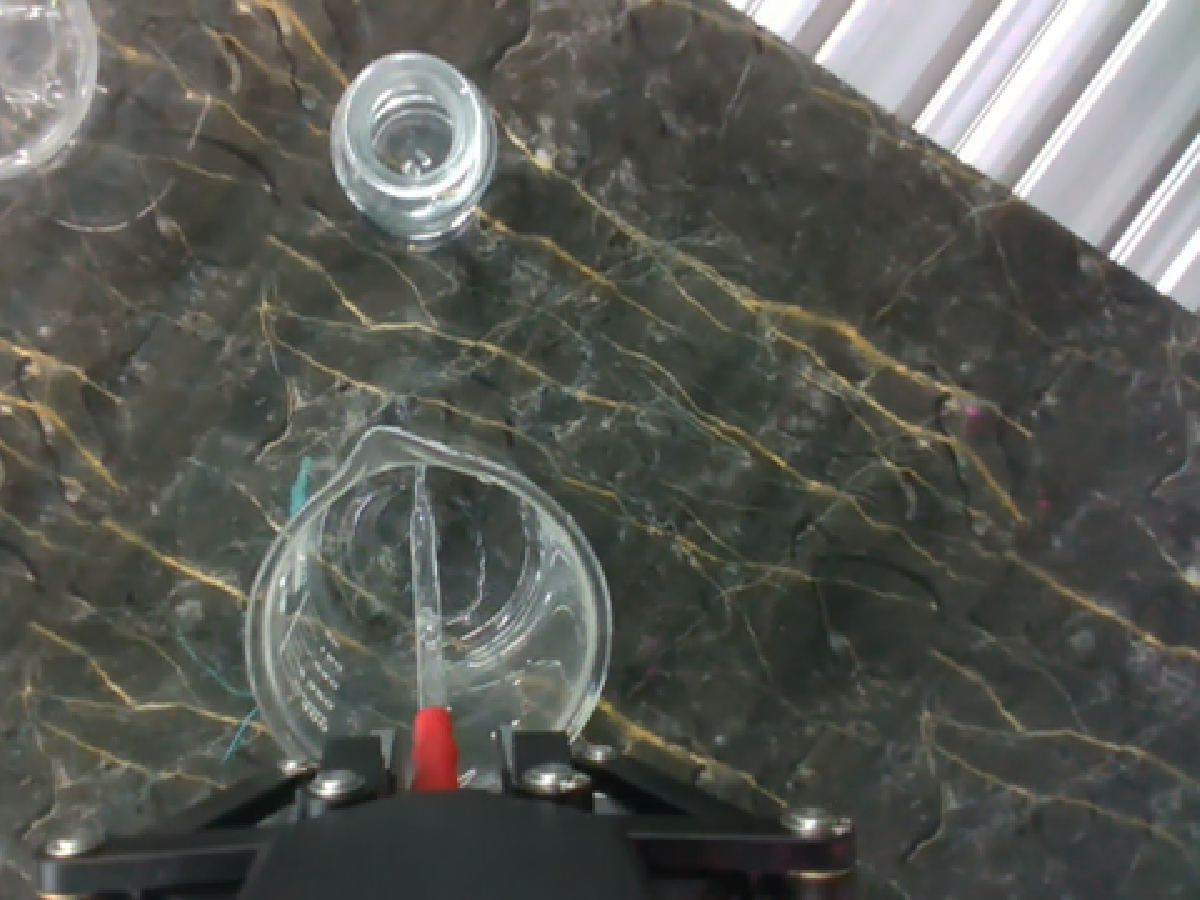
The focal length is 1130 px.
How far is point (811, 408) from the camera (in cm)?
37.0
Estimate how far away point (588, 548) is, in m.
0.37
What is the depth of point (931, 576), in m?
0.38
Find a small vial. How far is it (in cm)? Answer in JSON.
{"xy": [398, 98], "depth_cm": 31.4}
